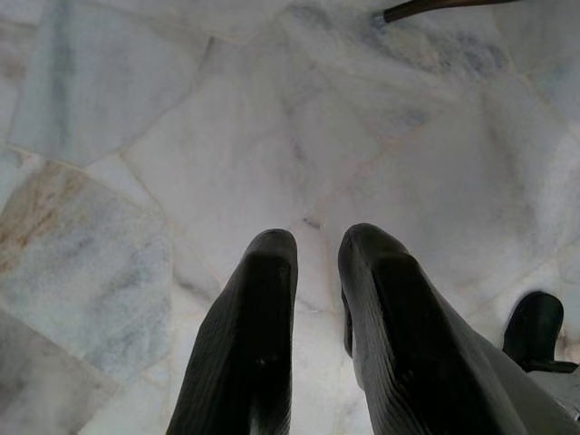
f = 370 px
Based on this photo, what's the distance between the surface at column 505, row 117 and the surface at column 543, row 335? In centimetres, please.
Somewhere around 36.7 centimetres.
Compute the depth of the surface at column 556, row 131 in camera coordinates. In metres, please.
It's roughly 0.621 metres from the lens.
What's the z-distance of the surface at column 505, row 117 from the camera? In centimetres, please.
About 62.7 centimetres from the camera.
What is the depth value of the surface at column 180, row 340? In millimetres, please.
Around 683 millimetres.
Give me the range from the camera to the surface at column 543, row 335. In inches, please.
Its depth is about 23.4 inches.
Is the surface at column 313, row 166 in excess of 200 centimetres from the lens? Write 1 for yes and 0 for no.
0
